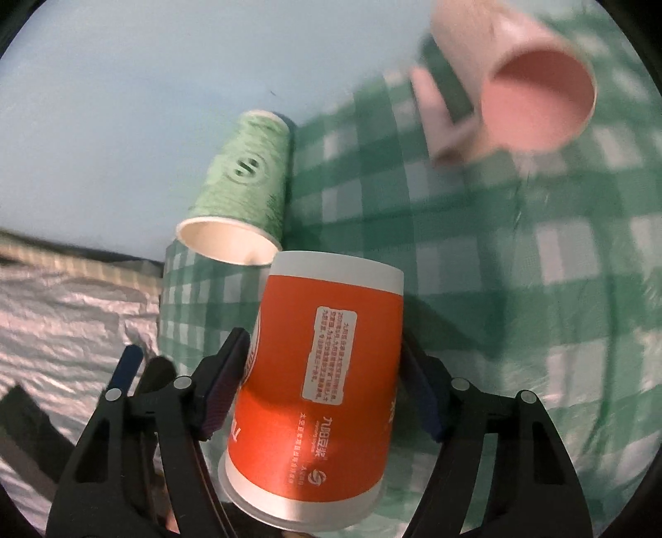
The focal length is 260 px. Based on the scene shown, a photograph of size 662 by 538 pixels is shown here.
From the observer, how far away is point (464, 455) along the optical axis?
0.045 metres

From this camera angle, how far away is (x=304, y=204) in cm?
20.7

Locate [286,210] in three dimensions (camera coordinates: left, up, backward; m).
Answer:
(0.031, 0.053, -0.221)

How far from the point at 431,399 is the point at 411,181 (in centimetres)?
12.5

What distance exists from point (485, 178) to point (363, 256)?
9.0cm

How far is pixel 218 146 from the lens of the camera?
0.860ft

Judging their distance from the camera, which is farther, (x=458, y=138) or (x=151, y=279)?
(x=151, y=279)

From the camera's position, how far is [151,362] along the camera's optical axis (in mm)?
112

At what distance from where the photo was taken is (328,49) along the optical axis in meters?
0.159

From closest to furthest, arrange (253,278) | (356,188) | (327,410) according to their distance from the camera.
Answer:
(327,410)
(356,188)
(253,278)

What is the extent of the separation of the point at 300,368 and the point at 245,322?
16.4cm

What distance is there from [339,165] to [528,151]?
0.139 meters

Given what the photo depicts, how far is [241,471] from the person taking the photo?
0.070m

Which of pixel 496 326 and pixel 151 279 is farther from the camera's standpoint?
pixel 151 279

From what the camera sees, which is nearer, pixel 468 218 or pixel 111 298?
pixel 468 218

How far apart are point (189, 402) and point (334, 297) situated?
0.202 ft

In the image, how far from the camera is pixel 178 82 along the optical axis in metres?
0.166

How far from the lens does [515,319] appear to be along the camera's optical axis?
95mm

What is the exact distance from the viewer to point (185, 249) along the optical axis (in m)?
0.388

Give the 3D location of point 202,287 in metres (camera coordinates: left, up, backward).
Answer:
(0.156, -0.022, -0.310)

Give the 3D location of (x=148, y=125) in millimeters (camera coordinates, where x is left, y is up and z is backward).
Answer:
(194, 161, -204)

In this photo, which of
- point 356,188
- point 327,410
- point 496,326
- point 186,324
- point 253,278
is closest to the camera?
point 327,410

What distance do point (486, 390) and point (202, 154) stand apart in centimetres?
35.0
